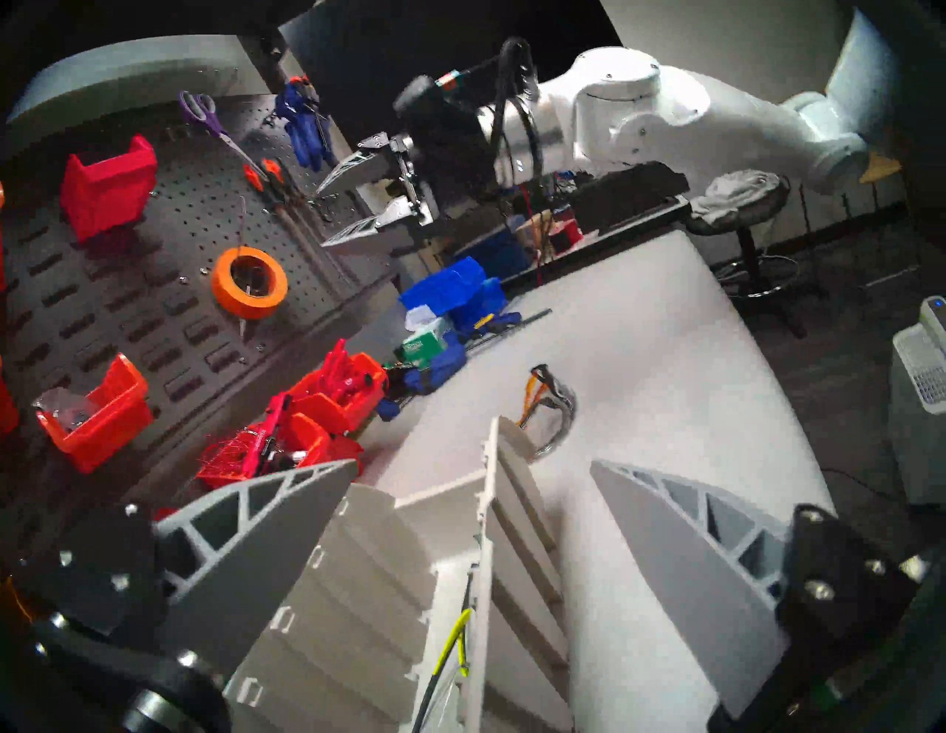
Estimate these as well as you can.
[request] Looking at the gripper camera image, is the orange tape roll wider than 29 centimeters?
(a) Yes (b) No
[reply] b
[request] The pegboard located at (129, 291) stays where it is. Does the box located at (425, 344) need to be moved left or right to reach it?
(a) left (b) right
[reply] a
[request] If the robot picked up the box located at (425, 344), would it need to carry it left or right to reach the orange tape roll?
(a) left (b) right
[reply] a
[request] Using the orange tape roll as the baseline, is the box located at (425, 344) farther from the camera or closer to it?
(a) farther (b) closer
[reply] a
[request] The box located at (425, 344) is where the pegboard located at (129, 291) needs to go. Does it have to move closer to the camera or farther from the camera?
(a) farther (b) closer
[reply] a
